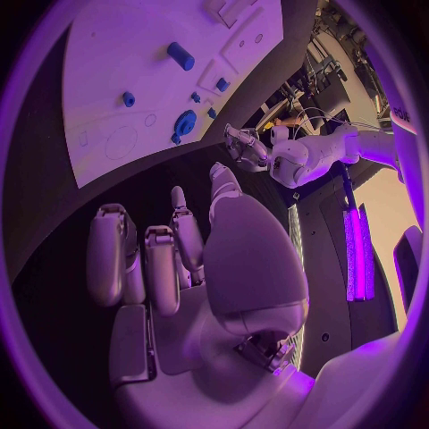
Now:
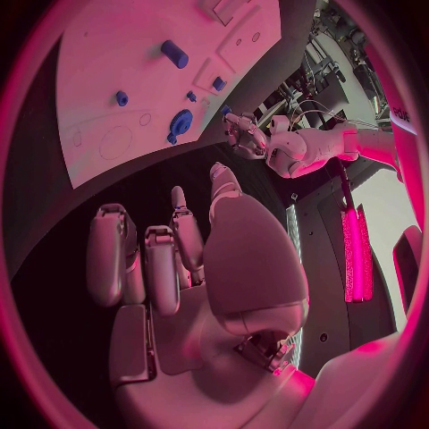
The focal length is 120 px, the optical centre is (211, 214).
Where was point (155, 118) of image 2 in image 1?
[160, 119]
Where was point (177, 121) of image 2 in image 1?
[181, 122]
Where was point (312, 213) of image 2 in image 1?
[314, 212]
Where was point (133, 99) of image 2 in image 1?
[139, 100]
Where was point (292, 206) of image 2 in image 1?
[294, 205]
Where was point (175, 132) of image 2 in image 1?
[179, 133]
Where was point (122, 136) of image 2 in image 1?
[128, 136]
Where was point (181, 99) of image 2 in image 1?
[186, 100]
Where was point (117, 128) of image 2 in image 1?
[123, 128]
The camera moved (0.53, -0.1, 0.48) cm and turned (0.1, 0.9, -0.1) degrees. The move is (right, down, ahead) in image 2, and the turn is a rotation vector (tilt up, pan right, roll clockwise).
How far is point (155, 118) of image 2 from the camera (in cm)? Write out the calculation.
Match in image 1: (160, 119)
Lens distortion: too large to triangulate
Estimated depth ≈ 19.1 cm
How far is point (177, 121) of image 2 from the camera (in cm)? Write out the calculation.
Match in image 1: (181, 122)
Lens distortion: too large to triangulate
Estimated depth ≈ 23.4 cm
